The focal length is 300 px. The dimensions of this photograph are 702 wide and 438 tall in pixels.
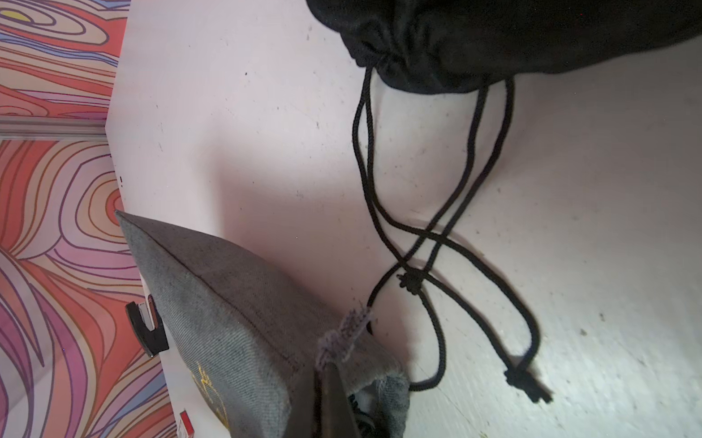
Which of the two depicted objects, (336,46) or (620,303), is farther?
(336,46)

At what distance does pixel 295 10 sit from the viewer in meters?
0.206

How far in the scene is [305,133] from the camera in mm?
219

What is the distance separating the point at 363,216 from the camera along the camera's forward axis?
0.643 feet

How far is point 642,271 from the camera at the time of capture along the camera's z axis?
119mm

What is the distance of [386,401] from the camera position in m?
0.190

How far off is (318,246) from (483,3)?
0.559ft

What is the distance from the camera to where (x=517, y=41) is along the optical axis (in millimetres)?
88

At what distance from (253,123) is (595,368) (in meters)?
0.263

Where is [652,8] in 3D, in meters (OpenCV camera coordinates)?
(0.065, -0.043, 0.070)

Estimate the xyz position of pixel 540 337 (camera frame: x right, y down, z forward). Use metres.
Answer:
(0.083, 0.049, 0.143)

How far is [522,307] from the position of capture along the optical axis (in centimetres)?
14.4

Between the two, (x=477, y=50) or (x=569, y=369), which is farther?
(x=569, y=369)

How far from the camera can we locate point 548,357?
5.61 inches

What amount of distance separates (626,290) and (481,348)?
64mm

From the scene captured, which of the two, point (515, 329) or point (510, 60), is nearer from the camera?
point (510, 60)

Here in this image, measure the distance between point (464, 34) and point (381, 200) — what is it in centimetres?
9.9
